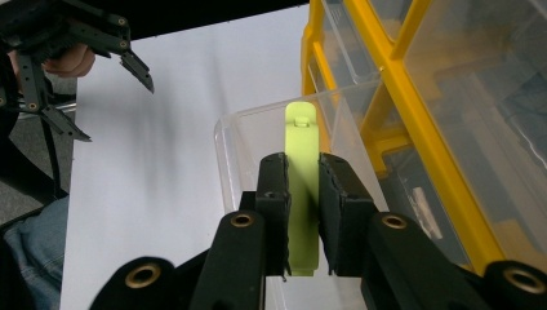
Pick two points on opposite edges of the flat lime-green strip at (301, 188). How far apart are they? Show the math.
Physical size ≈ 5.8 cm
Edge pixels: (301, 102), (301, 275)
Size in the image = 275 - 102 = 173 px
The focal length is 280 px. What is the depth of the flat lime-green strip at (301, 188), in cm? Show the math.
Distance = focal length * physical size / size in the image = 280 * 5.8 / 173 = 9.4 cm
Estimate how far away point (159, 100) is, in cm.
41.6
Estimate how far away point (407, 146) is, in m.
0.23
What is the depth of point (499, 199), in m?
0.11
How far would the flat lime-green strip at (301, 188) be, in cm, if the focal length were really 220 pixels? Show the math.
Distance = focal length * physical size / size in the image = 220 * 5.8 / 173 = 7.4 cm
